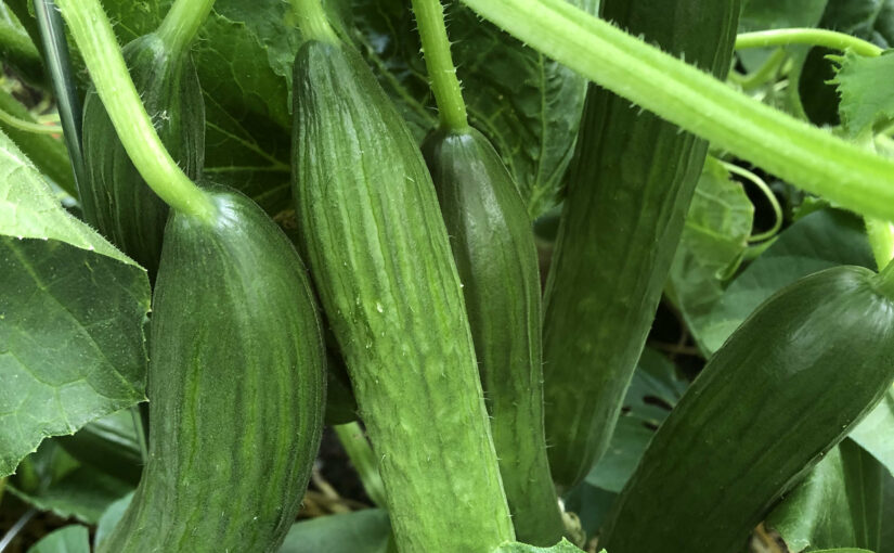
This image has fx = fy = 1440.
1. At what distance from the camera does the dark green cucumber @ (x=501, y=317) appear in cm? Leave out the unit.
47.9
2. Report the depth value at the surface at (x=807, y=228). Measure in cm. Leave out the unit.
59.6
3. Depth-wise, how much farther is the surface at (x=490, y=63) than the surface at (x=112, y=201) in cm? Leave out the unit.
9.2
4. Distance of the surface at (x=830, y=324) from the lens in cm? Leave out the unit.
48.4
